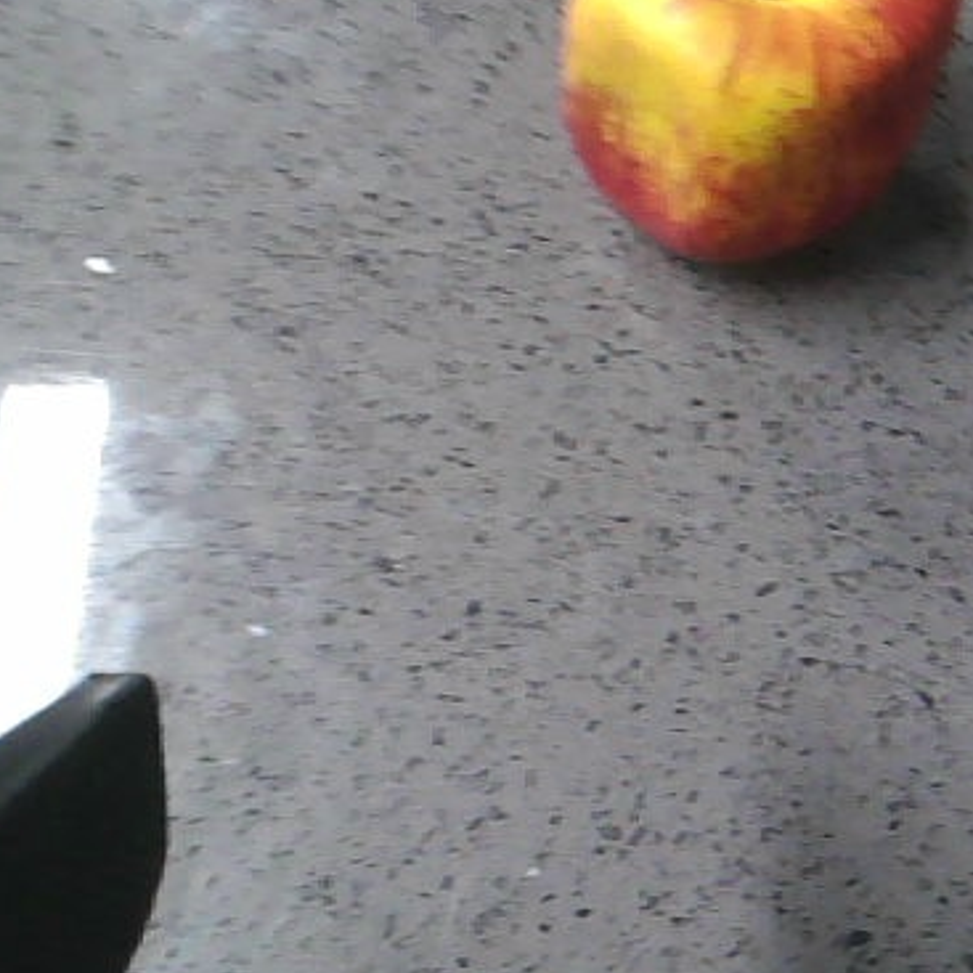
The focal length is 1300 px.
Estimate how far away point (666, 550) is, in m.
0.254
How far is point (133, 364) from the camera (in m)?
0.267
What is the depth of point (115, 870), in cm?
10.0
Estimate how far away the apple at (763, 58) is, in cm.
22.8
